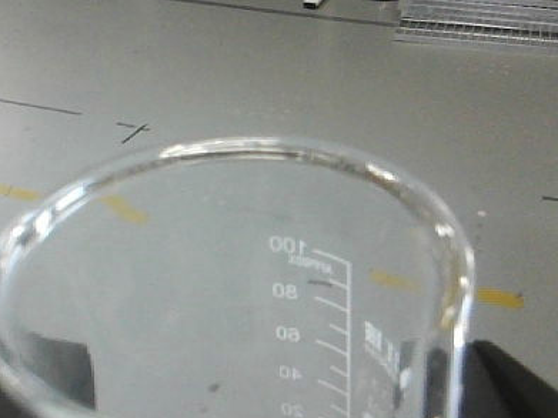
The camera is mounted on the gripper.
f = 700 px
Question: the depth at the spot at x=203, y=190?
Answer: 5.9 inches.

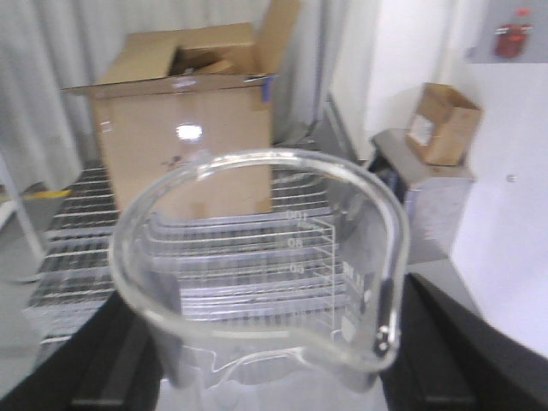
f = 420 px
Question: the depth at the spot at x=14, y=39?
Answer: 61.2 inches.

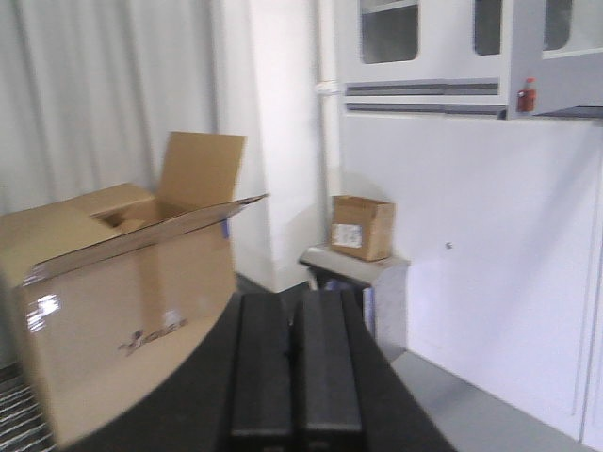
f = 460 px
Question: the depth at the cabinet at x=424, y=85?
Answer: 54.5 inches.

